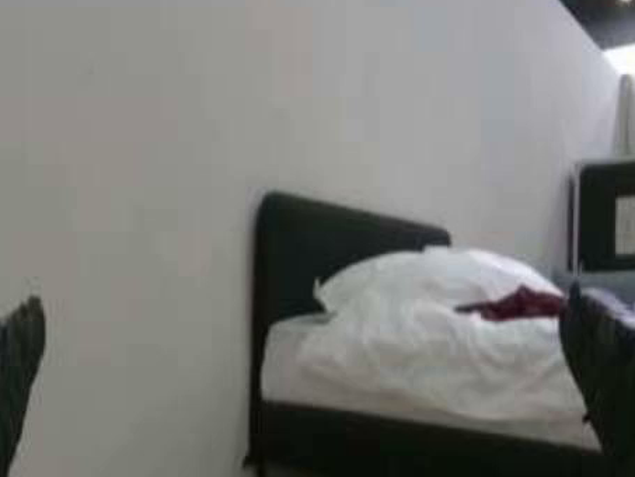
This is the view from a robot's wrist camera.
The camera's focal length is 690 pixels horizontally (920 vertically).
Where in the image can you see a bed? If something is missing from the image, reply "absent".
(471, 376)
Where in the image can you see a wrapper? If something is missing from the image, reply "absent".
absent
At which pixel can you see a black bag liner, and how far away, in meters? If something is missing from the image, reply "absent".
absent
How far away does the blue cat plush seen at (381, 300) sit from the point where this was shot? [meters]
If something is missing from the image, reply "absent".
absent
